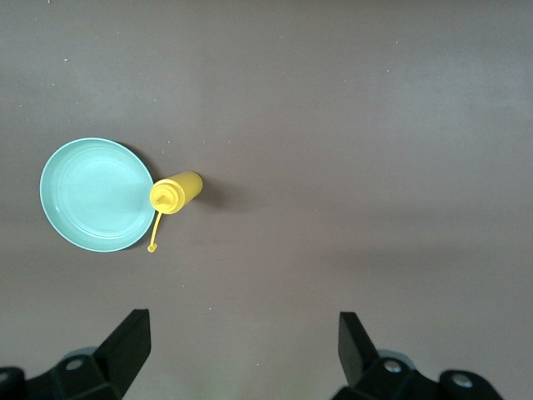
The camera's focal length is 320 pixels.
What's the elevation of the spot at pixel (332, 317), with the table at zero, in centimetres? 0.0
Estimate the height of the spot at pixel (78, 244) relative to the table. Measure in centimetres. 2.6
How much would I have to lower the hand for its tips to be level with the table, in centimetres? 41.4
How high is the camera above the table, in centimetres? 56.3
